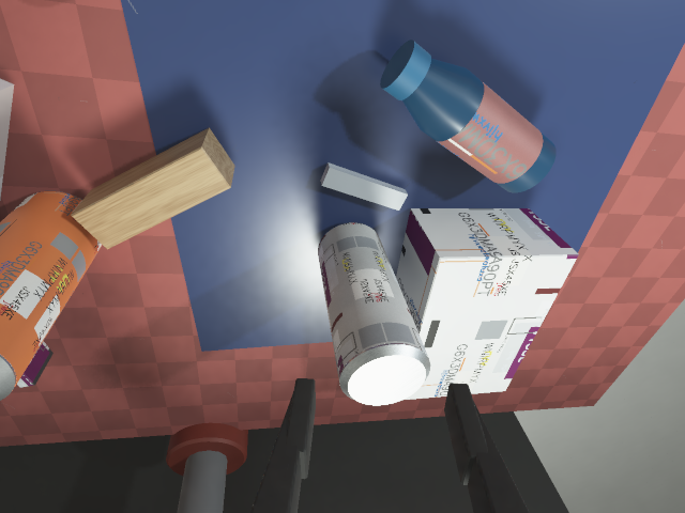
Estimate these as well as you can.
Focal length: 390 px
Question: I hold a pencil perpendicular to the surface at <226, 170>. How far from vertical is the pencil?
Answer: 89°

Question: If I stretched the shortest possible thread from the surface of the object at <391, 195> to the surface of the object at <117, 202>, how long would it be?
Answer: 6 cm

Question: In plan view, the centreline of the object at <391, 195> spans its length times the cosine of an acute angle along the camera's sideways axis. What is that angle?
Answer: 23°

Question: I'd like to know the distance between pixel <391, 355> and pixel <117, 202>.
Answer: 19 cm

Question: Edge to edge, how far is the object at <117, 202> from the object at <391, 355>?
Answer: 9 cm

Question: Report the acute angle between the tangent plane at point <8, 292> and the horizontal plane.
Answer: 90°

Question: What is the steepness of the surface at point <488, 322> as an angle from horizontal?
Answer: 0°

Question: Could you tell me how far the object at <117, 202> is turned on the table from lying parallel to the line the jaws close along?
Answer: 24°

